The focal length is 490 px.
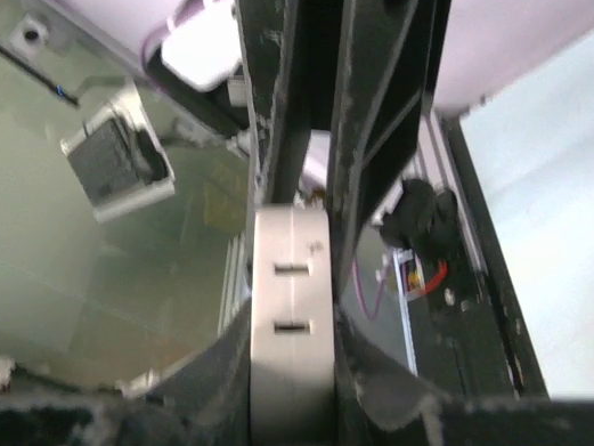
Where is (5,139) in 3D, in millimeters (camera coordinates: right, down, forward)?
(-824, -234, 1384)

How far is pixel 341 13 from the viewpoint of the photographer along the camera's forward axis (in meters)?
0.152

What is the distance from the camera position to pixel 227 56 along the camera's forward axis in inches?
16.43

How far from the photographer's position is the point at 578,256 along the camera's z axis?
554mm

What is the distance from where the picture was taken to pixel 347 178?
5.91 inches

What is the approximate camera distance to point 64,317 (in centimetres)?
173.1

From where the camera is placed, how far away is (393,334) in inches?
27.27

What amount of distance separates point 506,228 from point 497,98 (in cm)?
24.8

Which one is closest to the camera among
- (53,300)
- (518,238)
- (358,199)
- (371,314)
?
(358,199)

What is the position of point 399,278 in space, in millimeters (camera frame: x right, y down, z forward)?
(154, 84, 733)

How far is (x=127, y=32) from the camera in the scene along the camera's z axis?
794 mm

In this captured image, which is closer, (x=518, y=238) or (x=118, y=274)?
(x=518, y=238)

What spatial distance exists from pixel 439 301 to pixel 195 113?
398mm

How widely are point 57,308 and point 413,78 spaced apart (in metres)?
1.797

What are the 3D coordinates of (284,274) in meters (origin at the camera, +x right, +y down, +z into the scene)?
(-0.003, 0.011, 0.107)

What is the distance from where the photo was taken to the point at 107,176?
3.278 feet

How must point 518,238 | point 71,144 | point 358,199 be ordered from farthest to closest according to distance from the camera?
point 71,144 > point 518,238 > point 358,199

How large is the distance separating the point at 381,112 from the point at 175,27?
332mm

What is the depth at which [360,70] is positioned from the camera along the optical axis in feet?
0.466

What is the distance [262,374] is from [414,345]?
598 millimetres

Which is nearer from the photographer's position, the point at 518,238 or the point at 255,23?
the point at 255,23

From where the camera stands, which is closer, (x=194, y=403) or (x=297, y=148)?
(x=194, y=403)

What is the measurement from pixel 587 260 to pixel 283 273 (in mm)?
546
